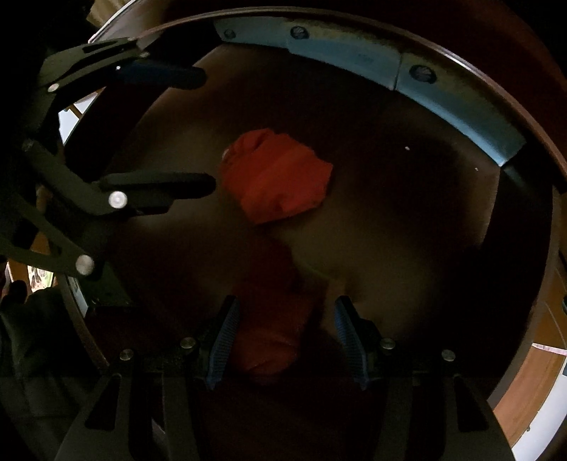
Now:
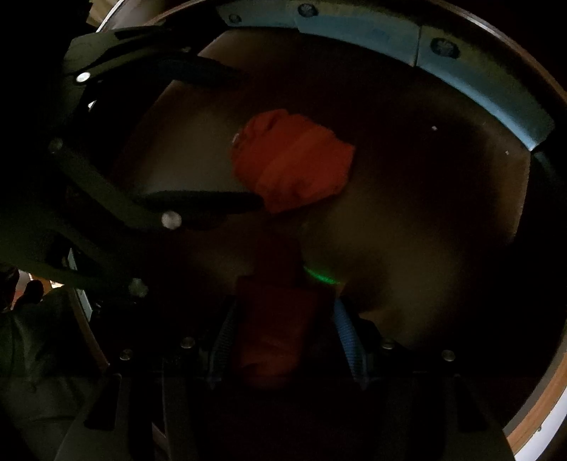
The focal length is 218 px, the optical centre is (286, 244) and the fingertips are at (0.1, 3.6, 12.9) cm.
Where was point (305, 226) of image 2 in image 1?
[288, 237]
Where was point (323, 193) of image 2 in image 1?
[303, 207]
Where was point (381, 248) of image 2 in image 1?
[360, 257]
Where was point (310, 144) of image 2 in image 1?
[293, 162]
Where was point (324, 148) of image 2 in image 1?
[305, 166]
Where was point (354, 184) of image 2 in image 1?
[332, 199]
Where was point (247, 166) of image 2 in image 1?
[235, 180]
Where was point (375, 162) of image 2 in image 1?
[352, 179]
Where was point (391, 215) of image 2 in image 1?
[366, 226]
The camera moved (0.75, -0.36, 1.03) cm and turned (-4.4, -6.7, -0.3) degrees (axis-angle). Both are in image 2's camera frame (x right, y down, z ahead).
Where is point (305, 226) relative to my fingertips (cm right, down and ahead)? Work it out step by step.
Match in image 1: (288, 237)
Lens distortion: small
Corrected for the turn = (288, 237) rotated by (4.4, 6.7, 0.3) degrees = (314, 220)
Shift in x = 314 − 305 = 9 px, too small to triangulate
Depth by eye ≈ 12.2 cm
Right of the camera = (x − centre x) × depth / focal length = (305 − 286) × 12.2 / 218 = 1.1 cm
Down from the camera = (y − centre y) × depth / focal length = (226 − 244) × 12.2 / 218 = -1.0 cm
Offset = (right, down, depth) − fingertips = (1.1, -1.0, 12.2) − (0.1, 3.6, 12.9) = (1.0, -4.6, -0.7) cm
If I closed now, would that point be between the fingertips? no
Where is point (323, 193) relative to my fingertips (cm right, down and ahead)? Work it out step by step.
Match in image 1: (303, 207)
Lens distortion: small
Corrected for the turn = (303, 207) rotated by (4.4, 6.7, 0.3) degrees = (330, 189)
Shift in x = 330 − 323 = 7 px, too small to triangulate
Depth by eye ≈ 11.4 cm
Right of the camera = (x − centre x) × depth / focal length = (323 − 286) × 11.4 / 218 = 1.9 cm
Down from the camera = (y − centre y) × depth / focal length = (193 − 244) × 11.4 / 218 = -2.7 cm
Offset = (right, down, depth) − fingertips = (1.9, -2.7, 11.4) − (0.1, 3.6, 12.9) = (1.8, -6.3, -1.5) cm
If I closed now, would that point be between the fingertips? no
